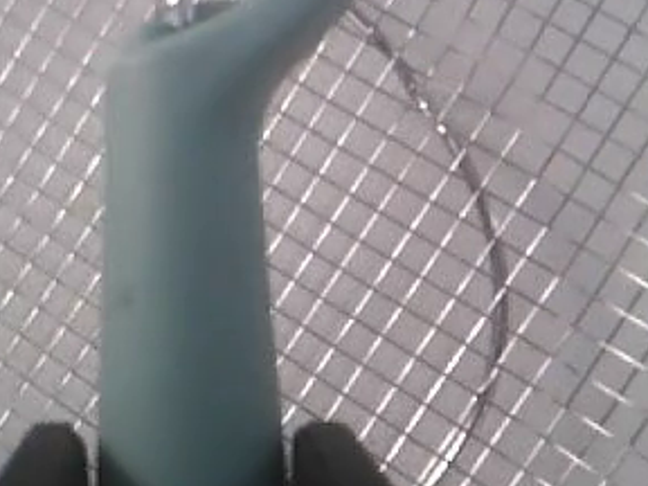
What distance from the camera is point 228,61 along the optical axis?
0.384 ft

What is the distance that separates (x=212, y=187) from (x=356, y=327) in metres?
0.090

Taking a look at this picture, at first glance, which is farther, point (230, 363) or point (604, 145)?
point (604, 145)

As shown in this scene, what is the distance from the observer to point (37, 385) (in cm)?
20.3

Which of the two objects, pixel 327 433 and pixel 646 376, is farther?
pixel 646 376

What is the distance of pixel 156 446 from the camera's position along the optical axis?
104mm

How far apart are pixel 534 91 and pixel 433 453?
0.065 metres

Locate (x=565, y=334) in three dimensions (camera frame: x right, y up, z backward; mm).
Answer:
(41, -16, -199)

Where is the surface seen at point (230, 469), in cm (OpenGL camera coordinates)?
(-0.9, -2.1, -10.4)

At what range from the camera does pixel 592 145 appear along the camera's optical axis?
202 millimetres

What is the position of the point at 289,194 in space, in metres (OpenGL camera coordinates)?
(-0.006, 0.009, -0.201)

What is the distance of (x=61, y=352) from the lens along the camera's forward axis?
7.99 inches

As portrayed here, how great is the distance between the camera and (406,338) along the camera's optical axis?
19.8cm

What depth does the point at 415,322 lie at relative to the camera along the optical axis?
0.199 metres

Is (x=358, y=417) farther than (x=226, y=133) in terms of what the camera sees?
Yes

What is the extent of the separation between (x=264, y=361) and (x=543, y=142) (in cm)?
10.3

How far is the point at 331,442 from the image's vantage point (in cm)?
10.9

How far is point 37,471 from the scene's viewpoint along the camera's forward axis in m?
0.102

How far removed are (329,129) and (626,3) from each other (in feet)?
0.182
